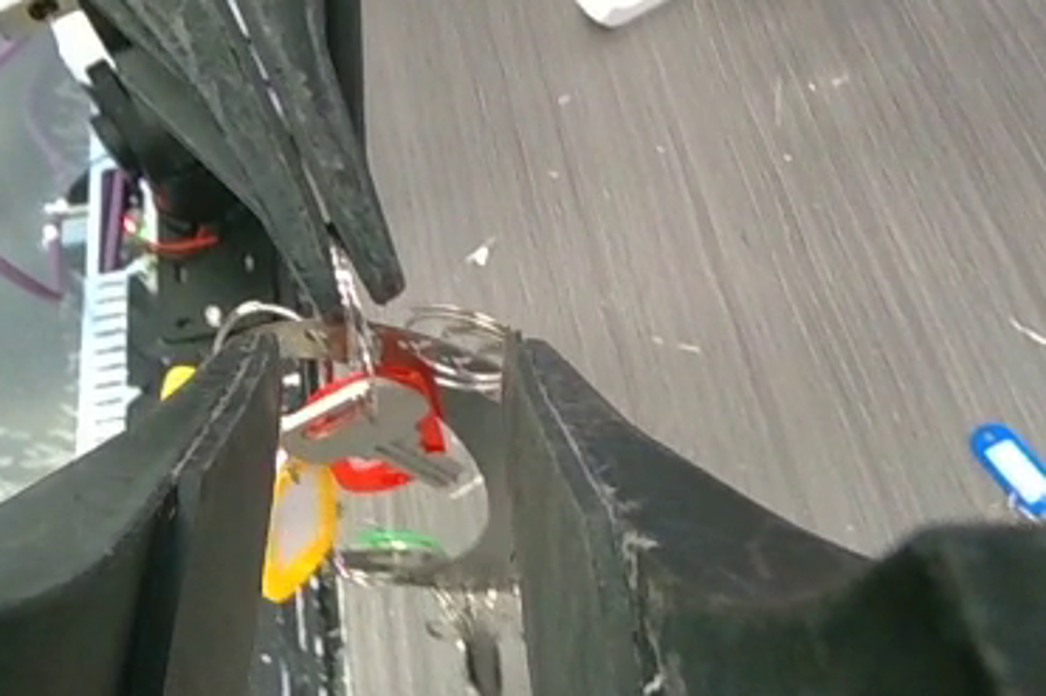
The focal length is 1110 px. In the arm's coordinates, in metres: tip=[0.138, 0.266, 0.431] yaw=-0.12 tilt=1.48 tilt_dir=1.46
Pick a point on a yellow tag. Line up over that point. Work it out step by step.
Yellow tag: pixel (297, 517)
Going straight down, the gripper lands at: (423, 489)
Gap right in the picture ≈ -0.024 m
Gap up in the picture ≈ 0.000 m
Picture right, in the arm's axes = (cos(yaw), sin(yaw)) = (cos(-0.12), sin(-0.12)) = (0.993, -0.120)
Picture up, in the arm's axes = (-sin(yaw), cos(yaw)) = (0.120, 0.993)
Move = gap right × picture right + gap up × picture up = -0.024 × (0.993, -0.120) + 0.000 × (0.120, 0.993) = (-0.024, 0.003) m
Target = tip + move = (0.138, 0.266) + (-0.024, 0.003) = (0.114, 0.269) m
Distance to move = √((-0.024)² + 0.003²) = 0.024 m
Lined up already (within 0.02 m)? 0.024 ≥ 0.02, so no
